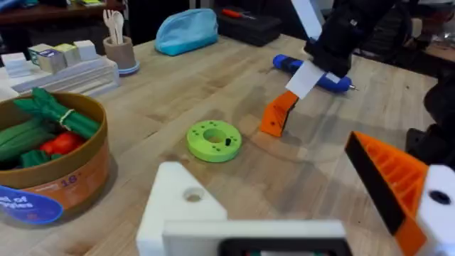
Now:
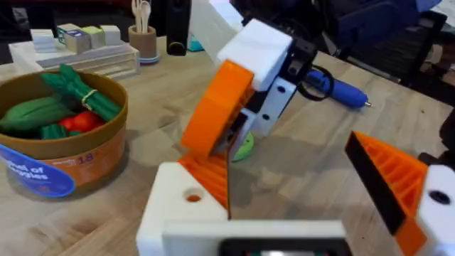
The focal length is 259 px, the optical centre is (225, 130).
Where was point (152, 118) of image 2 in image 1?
[137, 129]
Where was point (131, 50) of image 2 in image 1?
[108, 62]
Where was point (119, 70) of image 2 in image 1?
[98, 84]
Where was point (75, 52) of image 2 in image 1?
[50, 73]
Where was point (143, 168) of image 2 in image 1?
[132, 182]
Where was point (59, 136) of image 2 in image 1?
[40, 161]
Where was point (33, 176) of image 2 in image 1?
[17, 206]
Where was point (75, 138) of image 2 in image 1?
[56, 161]
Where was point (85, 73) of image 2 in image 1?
[60, 94]
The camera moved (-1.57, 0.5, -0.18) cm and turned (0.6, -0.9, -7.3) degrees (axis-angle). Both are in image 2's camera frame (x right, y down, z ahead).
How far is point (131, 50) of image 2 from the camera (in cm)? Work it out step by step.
Match in image 1: (108, 62)
Lens distortion: small
Corrected for the turn = (108, 62) rotated by (-0.6, 0.9, 7.3) degrees = (122, 51)
Disparity in x = 122 - 131 = -9 px, too small to triangulate
Depth ≈ 52.2 cm
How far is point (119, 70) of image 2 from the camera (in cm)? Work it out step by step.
Match in image 1: (98, 84)
Lens distortion: small
Corrected for the turn = (98, 84) rotated by (-0.6, 0.9, 7.3) degrees = (110, 72)
Disparity in x = 110 - 119 = -9 px, too small to triangulate
Depth ≈ 52.3 cm
